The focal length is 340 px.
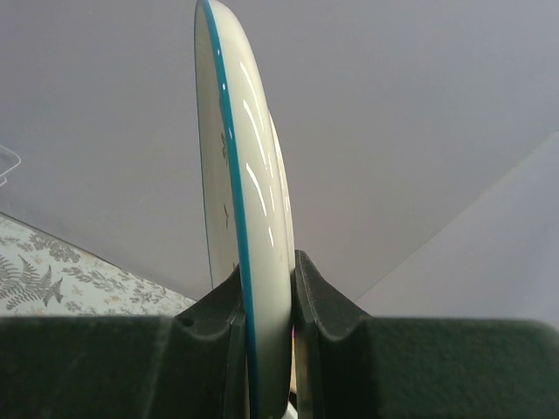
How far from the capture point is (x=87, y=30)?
0.460 meters

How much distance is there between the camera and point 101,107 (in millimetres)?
512

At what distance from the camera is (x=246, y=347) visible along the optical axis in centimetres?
8.0

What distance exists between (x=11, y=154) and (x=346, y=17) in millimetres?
547

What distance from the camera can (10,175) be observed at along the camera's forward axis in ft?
1.747

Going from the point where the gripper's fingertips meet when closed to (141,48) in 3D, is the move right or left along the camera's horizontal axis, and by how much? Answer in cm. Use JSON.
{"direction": "left", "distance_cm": 19.4}

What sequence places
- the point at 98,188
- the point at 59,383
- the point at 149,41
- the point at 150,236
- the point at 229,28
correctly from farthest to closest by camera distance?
the point at 150,236, the point at 98,188, the point at 149,41, the point at 229,28, the point at 59,383

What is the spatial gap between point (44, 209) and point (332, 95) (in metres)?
0.519

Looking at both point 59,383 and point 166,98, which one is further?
point 166,98

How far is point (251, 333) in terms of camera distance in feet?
0.268

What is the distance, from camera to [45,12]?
44.3cm

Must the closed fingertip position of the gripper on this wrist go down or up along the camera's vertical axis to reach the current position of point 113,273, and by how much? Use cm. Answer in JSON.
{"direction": "down", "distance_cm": 8.8}

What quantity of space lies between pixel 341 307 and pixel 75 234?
64.5cm

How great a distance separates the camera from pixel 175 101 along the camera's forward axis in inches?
20.74

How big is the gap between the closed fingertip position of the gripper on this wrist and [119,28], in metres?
0.472

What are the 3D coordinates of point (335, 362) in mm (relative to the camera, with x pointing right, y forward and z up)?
(8, 47, -20)

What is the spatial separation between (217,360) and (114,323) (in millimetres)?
19

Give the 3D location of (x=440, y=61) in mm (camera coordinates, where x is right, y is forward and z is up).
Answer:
(268, 566, 253)

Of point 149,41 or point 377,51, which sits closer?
point 149,41

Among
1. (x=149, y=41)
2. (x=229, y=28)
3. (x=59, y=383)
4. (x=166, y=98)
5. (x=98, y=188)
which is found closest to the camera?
(x=59, y=383)

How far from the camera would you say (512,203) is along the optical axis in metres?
0.664

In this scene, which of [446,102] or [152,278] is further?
[152,278]

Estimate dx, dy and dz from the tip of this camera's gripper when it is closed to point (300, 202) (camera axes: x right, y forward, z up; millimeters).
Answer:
(40, 513, 41)

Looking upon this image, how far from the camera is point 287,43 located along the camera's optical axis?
513mm

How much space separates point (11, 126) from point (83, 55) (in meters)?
0.155

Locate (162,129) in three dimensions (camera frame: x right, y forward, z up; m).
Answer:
(-0.186, 0.545, 0.133)

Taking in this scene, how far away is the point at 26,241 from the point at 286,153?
17.38 inches
